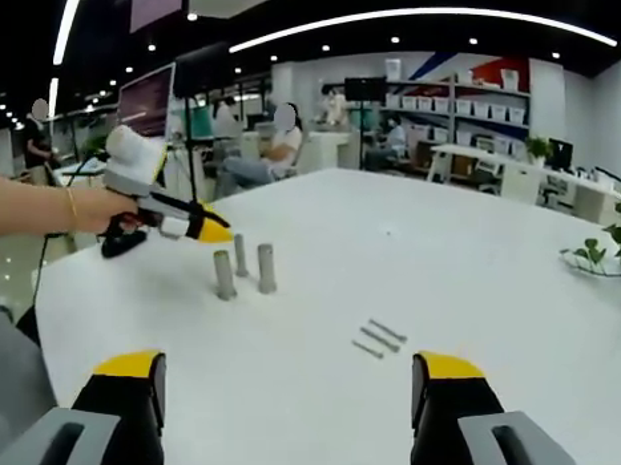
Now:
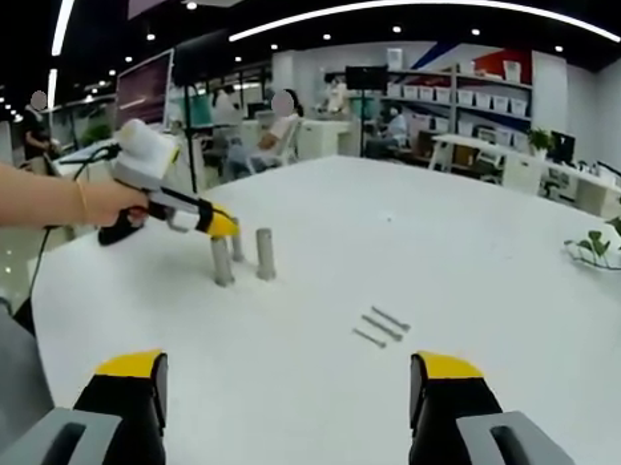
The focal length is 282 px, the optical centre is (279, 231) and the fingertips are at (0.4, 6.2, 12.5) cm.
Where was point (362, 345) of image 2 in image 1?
[361, 356]
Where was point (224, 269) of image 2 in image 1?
[226, 283]
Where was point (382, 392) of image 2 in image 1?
[380, 400]
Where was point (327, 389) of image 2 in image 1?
[327, 398]
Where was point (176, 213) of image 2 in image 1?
[165, 219]
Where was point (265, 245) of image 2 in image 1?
[266, 260]
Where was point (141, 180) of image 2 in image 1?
[131, 186]
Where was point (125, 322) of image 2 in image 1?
[128, 331]
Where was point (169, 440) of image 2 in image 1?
[167, 441]
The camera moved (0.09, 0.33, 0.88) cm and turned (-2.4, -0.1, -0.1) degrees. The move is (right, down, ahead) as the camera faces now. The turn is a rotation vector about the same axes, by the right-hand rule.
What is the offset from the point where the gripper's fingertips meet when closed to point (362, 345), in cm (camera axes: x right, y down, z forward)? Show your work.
Same point in image 1: (361, 356)
Lens distortion: too large to triangulate
Depth ≈ 25.2 cm
Right of the camera ≈ 8.1 cm
Down from the camera ≈ 11.2 cm
From the fingertips = (right, down, depth) - fingertips = (8.1, 11.2, 25.2) - (0.4, 6.2, 12.5) = (7.7, 5.0, 12.7) cm
Is that point where the fingertips would close? no
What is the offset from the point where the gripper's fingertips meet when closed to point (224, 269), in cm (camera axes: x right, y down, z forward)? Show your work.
Same point in image 1: (226, 283)
Lens distortion: small
Corrected for the turn = (226, 283) rotated by (2.4, 0.1, 0.1) degrees = (227, 271)
Parallax in x = 227 - 224 = 3 px, too small to triangulate
Depth ≈ 34.7 cm
Right of the camera ≈ -7.0 cm
Down from the camera ≈ 4.7 cm
From the fingertips = (right, down, depth) - fingertips = (-7.0, 4.7, 34.7) - (0.4, 6.2, 12.5) = (-7.4, -1.5, 22.2) cm
Is that point where the fingertips would close? no
